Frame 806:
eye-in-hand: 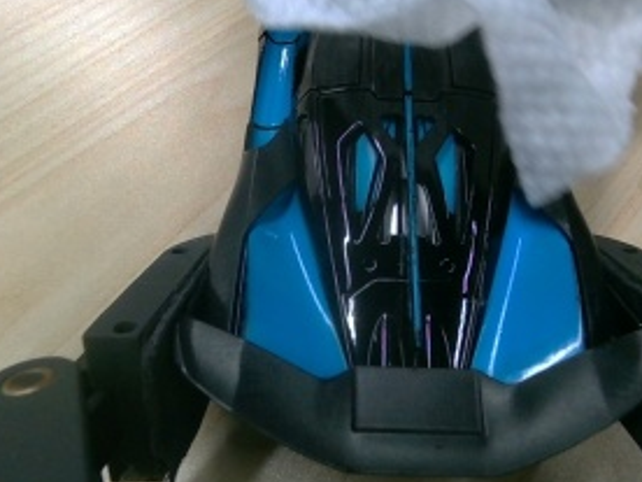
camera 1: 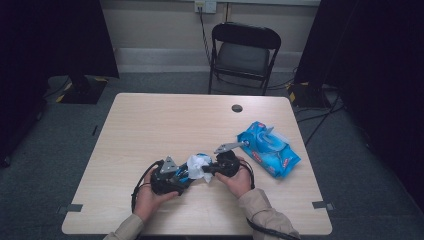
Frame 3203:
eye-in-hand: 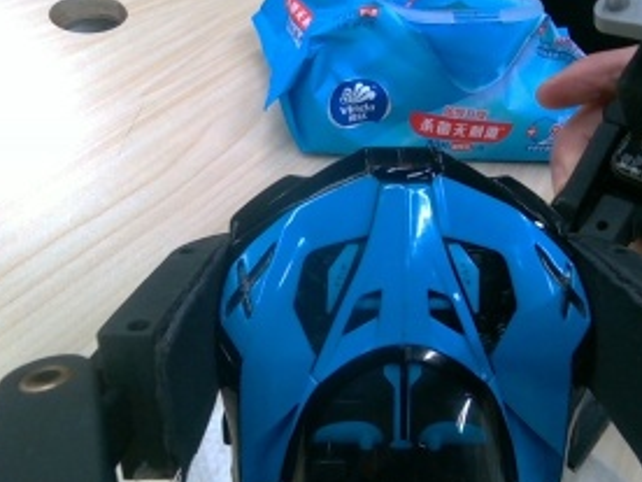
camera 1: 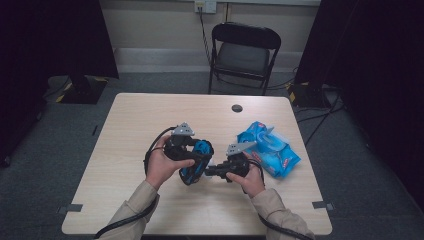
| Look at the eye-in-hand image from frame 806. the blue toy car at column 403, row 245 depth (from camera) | 75 mm |
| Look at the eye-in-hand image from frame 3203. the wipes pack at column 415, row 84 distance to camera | 273 mm |
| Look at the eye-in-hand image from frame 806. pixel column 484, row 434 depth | 62 mm |
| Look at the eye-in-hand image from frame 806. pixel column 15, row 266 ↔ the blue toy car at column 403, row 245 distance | 91 mm |
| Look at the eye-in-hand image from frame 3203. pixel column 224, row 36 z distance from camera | 362 mm |
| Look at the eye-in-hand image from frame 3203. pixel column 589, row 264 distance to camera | 82 mm |
